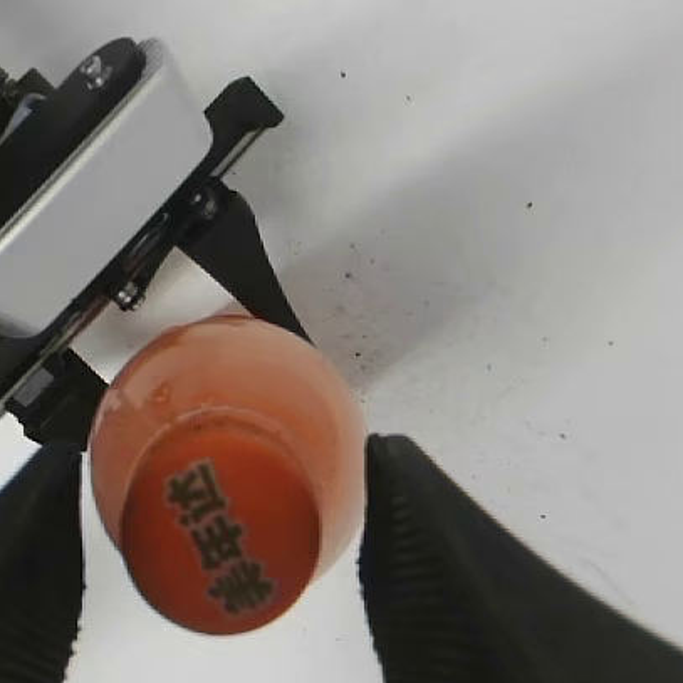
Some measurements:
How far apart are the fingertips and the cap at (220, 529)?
0.5 cm.

